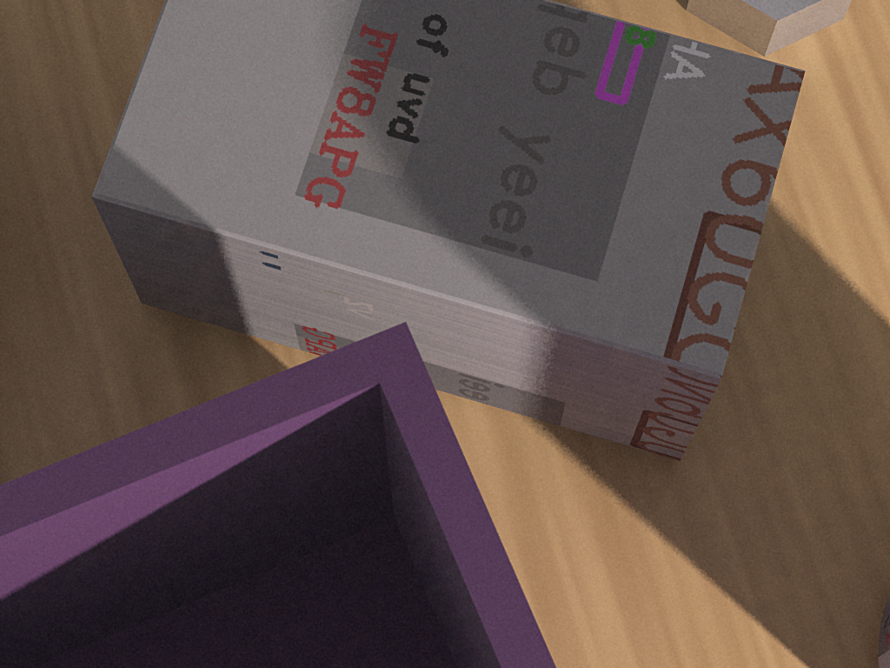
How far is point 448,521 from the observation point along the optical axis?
13.44 inches

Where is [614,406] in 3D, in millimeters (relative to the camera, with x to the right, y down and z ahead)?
(37, 16, 440)

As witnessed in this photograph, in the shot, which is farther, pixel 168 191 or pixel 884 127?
pixel 884 127

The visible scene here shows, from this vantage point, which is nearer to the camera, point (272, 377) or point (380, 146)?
point (272, 377)

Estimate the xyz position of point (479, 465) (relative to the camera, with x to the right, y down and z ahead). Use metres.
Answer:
(0.008, 0.030, 0.467)

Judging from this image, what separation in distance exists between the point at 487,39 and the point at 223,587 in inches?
5.33

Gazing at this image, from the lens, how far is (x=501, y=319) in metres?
0.40

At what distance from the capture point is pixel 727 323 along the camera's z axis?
400 millimetres

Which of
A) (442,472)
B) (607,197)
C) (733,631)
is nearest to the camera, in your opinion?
(442,472)

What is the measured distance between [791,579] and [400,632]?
0.09 m

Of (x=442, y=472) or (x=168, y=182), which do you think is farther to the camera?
(x=168, y=182)

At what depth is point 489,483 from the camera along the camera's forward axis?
0.47 metres

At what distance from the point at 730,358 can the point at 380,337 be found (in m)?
0.15

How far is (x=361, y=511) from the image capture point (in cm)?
44.0

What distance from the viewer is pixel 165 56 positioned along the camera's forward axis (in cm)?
41.6

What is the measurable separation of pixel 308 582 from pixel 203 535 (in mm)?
61

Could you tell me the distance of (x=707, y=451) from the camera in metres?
0.47

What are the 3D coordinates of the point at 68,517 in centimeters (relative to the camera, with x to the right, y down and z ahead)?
(-6.4, 3.1, 34.7)

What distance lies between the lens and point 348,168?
0.41 meters

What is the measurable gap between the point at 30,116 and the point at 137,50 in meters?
0.03

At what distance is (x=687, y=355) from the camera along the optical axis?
399mm

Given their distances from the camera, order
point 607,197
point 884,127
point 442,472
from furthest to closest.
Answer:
point 884,127 > point 607,197 > point 442,472
